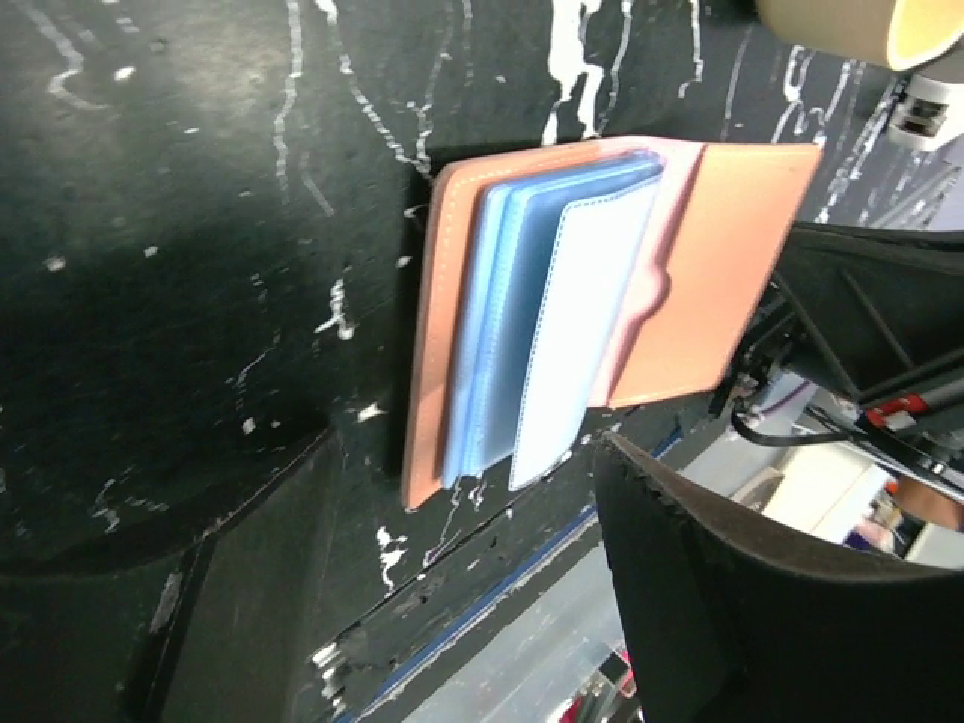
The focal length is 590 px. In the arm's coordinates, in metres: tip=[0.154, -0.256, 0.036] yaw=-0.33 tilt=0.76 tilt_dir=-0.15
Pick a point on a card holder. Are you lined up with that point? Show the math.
Card holder: at (600, 234)
Where the gripper would land, going straight down: (423, 406)
Error right in the picture ≈ 0.048 m
Error up in the picture ≈ 0.040 m
Picture right, in the arm's axes = (cos(yaw), sin(yaw)) = (cos(-0.33), sin(-0.33)) = (0.946, -0.324)
Picture up, in the arm's axes = (-sin(yaw), cos(yaw)) = (0.324, 0.946)
Move = error right × picture right + error up × picture up = 0.048 × (0.946, -0.324) + 0.040 × (0.324, 0.946) = (0.058, 0.022) m
New position = tip + move = (0.154, -0.256) + (0.058, 0.022) = (0.212, -0.234) m
Distance to move = √(0.058² + 0.022²) = 0.062 m
Lined up (within 0.02 m)? 0.062 ≥ 0.02, so no
